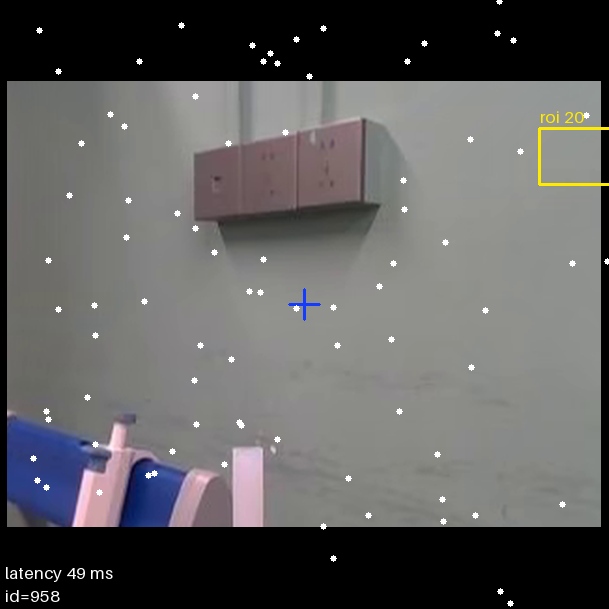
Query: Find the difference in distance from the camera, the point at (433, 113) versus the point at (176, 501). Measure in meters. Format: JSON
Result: {"estimate_m": 0.315}
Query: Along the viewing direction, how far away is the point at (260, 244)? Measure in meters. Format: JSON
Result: {"estimate_m": 0.931}
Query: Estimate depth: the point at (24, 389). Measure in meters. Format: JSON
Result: {"estimate_m": 1.301}
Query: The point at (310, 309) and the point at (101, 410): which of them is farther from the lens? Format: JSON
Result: {"estimate": "point at (101, 410)"}
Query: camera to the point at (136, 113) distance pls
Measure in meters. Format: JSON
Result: {"estimate_m": 1.092}
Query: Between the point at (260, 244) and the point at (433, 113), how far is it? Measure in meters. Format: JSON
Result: {"estimate_m": 0.261}
